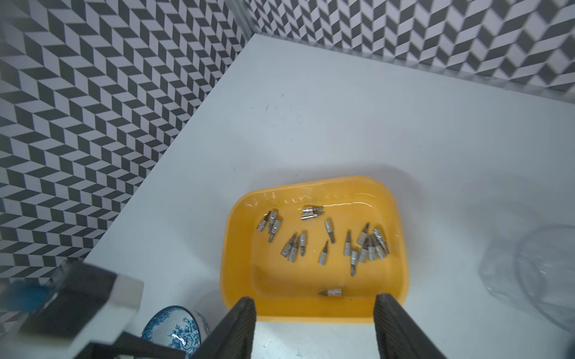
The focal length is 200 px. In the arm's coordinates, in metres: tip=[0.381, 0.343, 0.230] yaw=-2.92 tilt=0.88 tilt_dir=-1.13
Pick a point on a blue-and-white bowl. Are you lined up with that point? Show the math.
Blue-and-white bowl: pixel (174, 329)
Where the gripper would land if lowered straight down: (337, 283)
Gap right in the image ≈ -0.245 m
Gap up in the image ≈ -0.066 m
Image right, in the arm's axes = (cos(yaw), sin(yaw)) = (cos(-2.92), sin(-2.92)) = (-0.976, -0.220)
Image up, in the arm's axes = (-sin(yaw), cos(yaw)) = (0.220, -0.976)
Move = gap right * image right + gap up * image up = -0.245 * (-0.976, -0.220) + (-0.066) * (0.220, -0.976) = (0.225, 0.118) m
New position = tip + move = (0.381, 0.343) + (0.225, 0.118) = (0.606, 0.461) m
Distance to move = sqrt(0.225^2 + 0.118^2) = 0.254 m
Lined up (within 0.02 m)? 0.254 >= 0.02, so no
